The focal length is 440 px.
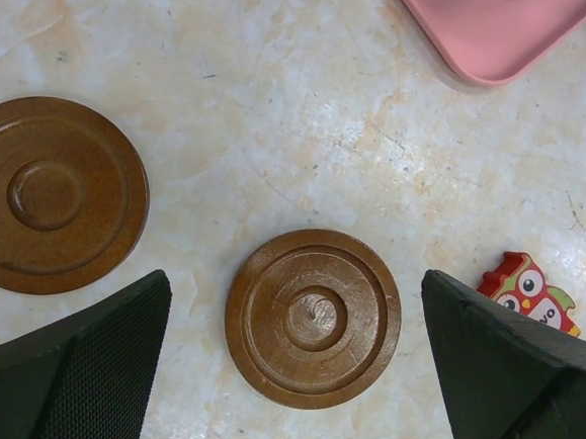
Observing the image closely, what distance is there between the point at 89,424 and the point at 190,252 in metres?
0.17

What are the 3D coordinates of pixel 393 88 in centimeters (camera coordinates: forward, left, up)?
(28.7, -6.6, 8.6)

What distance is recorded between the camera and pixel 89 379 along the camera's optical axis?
0.09 meters

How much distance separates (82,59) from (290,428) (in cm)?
25.5

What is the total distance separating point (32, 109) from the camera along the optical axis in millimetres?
241

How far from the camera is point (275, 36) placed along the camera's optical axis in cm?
27.4

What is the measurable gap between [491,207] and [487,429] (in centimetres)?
22.5

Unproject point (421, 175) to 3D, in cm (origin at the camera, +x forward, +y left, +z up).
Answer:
(28.8, -8.5, 2.9)

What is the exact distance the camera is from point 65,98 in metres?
0.25

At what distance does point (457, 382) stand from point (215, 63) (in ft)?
0.74

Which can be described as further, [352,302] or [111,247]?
[352,302]

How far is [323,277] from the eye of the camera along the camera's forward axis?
0.879ft

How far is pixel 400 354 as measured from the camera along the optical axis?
11.18 inches

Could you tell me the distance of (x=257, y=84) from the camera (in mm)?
272

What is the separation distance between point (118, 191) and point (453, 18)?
24.4 cm

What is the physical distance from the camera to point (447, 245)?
0.29 metres

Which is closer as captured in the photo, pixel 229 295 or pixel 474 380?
pixel 474 380

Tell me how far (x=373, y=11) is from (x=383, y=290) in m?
0.18

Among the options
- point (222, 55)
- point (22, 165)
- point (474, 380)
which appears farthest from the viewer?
point (222, 55)

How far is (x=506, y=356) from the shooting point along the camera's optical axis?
0.293 feet

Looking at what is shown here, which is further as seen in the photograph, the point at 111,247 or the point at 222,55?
the point at 222,55

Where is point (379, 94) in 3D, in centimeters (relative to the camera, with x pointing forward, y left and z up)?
(28.5, -5.6, 8.1)

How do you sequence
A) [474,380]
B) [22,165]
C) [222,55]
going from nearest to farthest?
[474,380] → [22,165] → [222,55]
